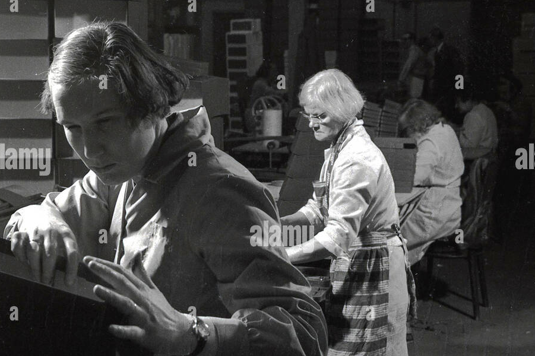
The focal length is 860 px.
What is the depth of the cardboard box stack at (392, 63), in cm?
535.5
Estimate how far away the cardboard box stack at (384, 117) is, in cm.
364.6
